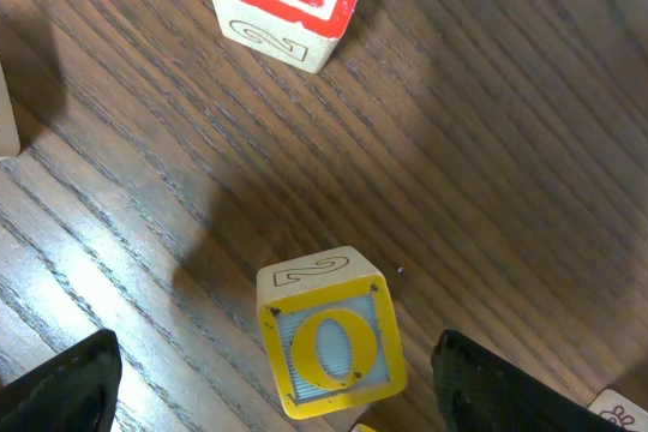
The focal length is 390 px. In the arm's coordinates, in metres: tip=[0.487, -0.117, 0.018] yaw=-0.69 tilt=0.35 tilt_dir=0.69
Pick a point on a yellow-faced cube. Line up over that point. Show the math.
Yellow-faced cube: at (324, 305)
Going straight down, the gripper lands at: (269, 354)
Error right in the picture ≈ 0.012 m
Error up in the picture ≈ 0.015 m
Picture right, in the arm's axes = (cos(yaw), sin(yaw)) = (cos(-0.69), sin(-0.69)) = (0.771, -0.637)
Picture up, in the arm's axes = (-sin(yaw), cos(yaw)) = (0.637, 0.771)
Move = error right · picture right + error up · picture up = 0.012 · (0.771, -0.637) + 0.015 · (0.637, 0.771) = (0.019, 0.004) m
New position = tip + move = (0.487, -0.117) + (0.019, 0.004) = (0.506, -0.113) m
Distance to move = √(0.019² + 0.004²) = 0.019 m
Already lined up (within 0.02 m)? 0.019 < 0.02, so yes
